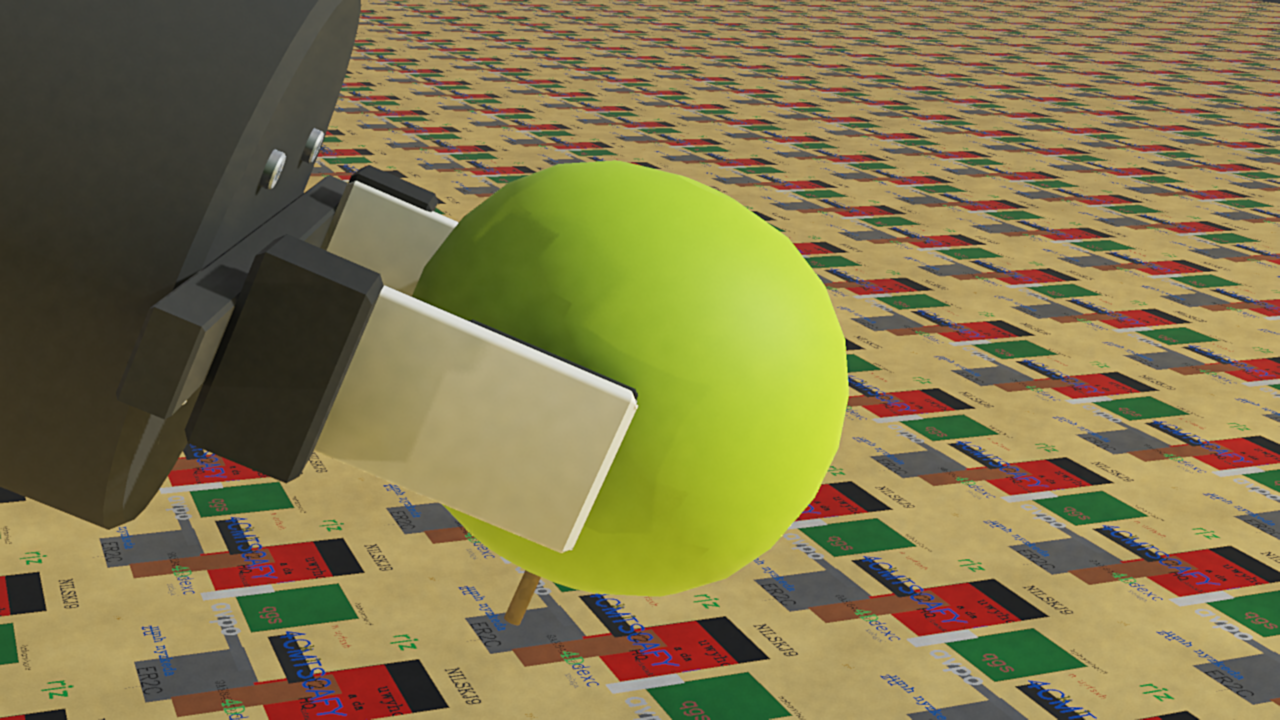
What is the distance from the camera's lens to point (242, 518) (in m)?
1.030

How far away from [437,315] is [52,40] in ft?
0.174

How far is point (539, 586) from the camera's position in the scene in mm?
949

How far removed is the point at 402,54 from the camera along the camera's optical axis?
336.6 centimetres

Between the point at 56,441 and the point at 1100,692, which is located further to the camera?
the point at 1100,692

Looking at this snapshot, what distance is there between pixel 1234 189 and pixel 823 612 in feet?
4.936

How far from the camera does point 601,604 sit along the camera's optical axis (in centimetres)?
92.9

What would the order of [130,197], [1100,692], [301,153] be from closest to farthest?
[130,197], [301,153], [1100,692]

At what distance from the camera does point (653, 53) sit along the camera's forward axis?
11.610 ft

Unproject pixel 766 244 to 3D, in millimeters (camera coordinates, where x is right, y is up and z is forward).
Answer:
(16, 15, 228)

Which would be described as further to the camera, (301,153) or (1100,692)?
(1100,692)

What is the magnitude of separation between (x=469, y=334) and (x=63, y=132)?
0.051 metres

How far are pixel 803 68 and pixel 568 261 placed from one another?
322.1 centimetres

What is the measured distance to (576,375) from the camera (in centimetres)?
20.5

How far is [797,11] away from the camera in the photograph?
465.4cm

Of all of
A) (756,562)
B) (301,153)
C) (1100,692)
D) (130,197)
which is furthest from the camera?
(756,562)

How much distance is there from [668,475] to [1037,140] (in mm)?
2459

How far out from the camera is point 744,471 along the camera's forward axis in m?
0.219

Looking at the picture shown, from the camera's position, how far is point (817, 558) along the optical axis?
1.001 meters

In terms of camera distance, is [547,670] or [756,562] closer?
[547,670]

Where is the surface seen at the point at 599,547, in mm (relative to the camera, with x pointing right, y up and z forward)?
(-5, -24, 221)

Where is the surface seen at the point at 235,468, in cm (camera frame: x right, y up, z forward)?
(-25.7, -6.9, 111.1)

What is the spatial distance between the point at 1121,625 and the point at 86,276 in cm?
80.9
